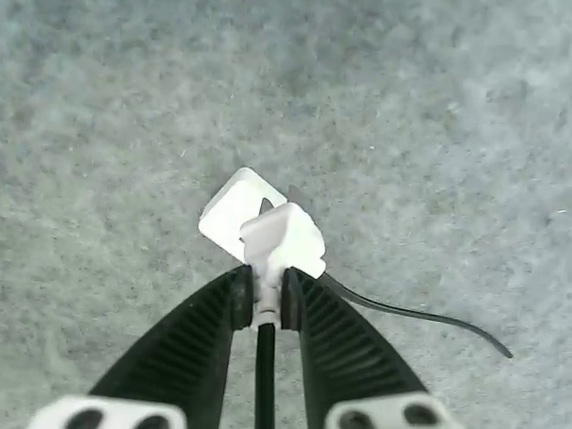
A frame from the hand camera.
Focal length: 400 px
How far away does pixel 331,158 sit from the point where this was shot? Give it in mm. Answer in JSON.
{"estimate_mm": 172}
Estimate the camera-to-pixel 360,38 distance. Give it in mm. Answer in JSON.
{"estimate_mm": 151}
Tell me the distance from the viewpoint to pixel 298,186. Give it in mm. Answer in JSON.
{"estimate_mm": 178}
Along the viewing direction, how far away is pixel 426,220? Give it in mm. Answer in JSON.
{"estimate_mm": 188}
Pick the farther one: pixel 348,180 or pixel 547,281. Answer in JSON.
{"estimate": "pixel 547,281"}
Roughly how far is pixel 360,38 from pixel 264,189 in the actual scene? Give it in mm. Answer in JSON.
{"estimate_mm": 68}
